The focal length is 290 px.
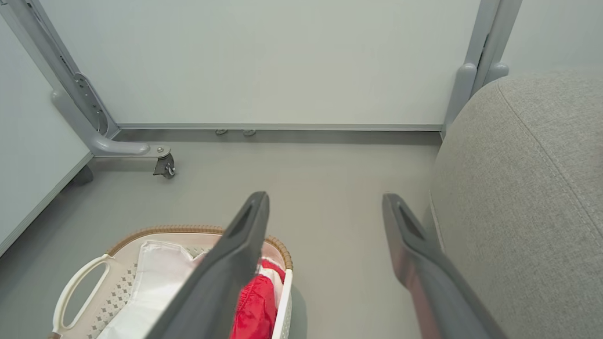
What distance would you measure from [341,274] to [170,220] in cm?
41.5

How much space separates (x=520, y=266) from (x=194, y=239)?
17.13 inches

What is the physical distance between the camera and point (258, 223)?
9.6cm

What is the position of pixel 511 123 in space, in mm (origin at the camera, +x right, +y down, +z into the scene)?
(237, -52, 308)

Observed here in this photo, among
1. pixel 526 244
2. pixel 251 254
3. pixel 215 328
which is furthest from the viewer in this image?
pixel 526 244

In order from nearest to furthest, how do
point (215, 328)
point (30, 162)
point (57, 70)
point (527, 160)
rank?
point (215, 328) < point (527, 160) < point (30, 162) < point (57, 70)

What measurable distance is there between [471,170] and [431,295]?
32.8 cm

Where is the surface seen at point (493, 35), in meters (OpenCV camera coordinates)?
(0.396, -0.278, 0.566)

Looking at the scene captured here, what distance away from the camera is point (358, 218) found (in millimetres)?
620

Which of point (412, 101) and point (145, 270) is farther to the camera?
point (412, 101)

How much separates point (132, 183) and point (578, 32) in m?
1.094

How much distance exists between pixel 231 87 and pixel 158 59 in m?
0.184

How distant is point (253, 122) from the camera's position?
2.606 feet

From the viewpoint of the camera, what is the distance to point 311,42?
24.80 inches

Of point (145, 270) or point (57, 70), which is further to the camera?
point (57, 70)

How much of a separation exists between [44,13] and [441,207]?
0.948 meters

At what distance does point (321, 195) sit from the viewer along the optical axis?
681mm

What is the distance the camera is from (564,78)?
31.7 cm

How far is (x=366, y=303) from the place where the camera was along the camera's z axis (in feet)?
1.593

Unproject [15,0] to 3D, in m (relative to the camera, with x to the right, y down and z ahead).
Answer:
(-0.614, -0.365, 0.609)

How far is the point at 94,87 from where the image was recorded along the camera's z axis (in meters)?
0.792

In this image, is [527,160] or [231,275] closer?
[231,275]

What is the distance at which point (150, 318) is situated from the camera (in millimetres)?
447
